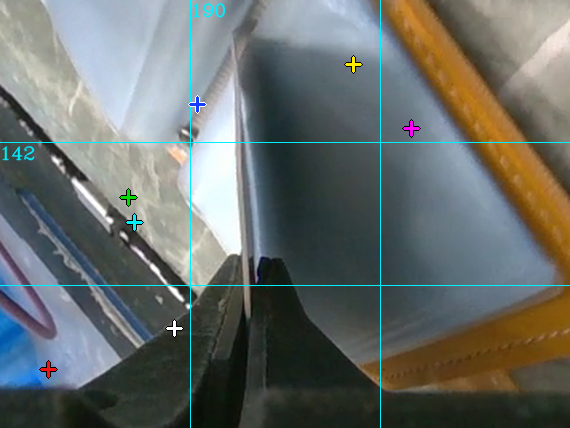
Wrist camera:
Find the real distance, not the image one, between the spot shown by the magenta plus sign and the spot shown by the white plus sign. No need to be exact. About 5 cm apart.
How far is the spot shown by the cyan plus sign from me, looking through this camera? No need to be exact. The camera is 26 cm from the spot shown by the cyan plus sign.
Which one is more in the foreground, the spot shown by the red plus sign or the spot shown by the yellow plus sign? Pretty sure it's the spot shown by the yellow plus sign.
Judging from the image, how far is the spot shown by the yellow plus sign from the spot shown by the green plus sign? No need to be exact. The distance is about 16 cm.
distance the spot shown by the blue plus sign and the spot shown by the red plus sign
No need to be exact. About 52 cm, straight-line.
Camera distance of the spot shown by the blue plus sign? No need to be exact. It's about 16 cm away.
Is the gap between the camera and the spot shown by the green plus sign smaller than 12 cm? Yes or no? no
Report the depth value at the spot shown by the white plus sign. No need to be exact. The depth is 10 cm.
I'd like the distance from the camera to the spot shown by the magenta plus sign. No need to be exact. I'd estimate 11 cm.
